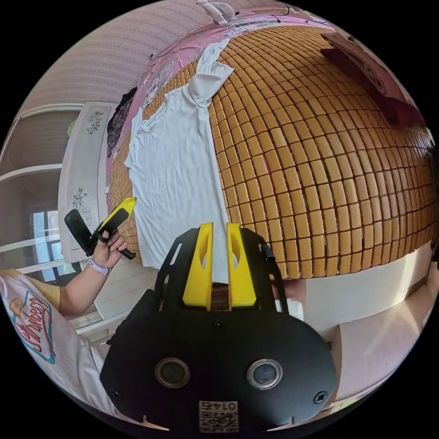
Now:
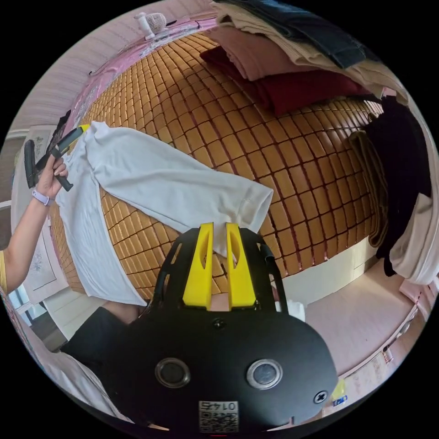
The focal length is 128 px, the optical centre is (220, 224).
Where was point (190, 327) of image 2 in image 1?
on the gripper
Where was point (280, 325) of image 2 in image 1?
on the gripper
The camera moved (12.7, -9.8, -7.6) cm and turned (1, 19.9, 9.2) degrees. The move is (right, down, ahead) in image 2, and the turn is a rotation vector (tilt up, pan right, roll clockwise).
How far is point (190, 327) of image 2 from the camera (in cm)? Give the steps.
Same point in image 1: it moves with the camera, so can't triangulate
Estimated depth ≈ 4.2 cm
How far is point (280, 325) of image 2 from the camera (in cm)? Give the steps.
Same point in image 1: it moves with the camera, so can't triangulate
Estimated depth ≈ 4.1 cm
